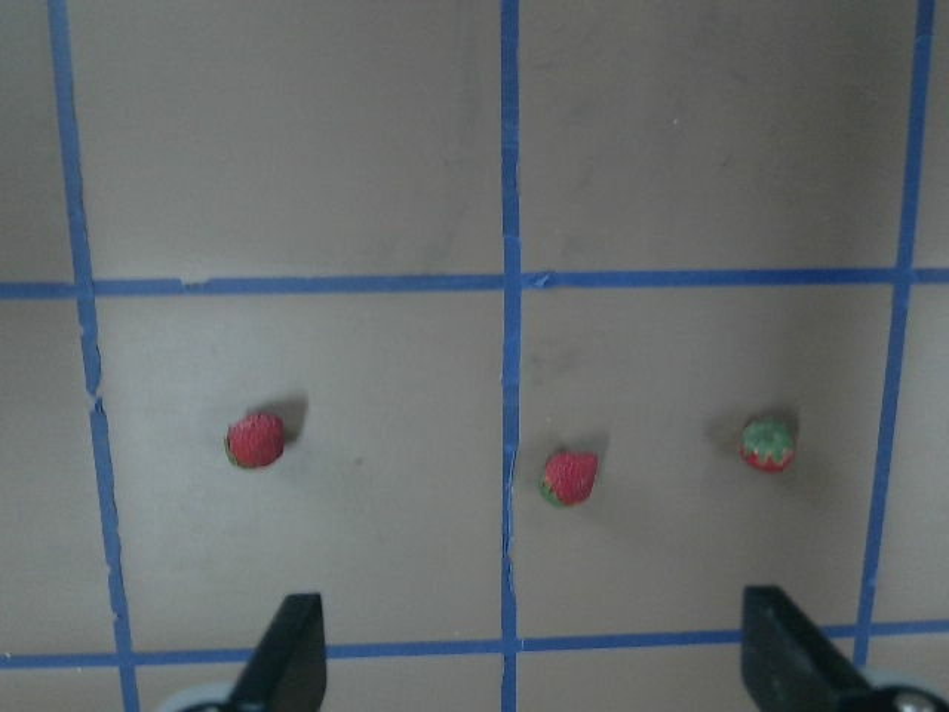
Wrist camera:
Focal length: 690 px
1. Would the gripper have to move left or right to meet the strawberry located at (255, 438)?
Left.
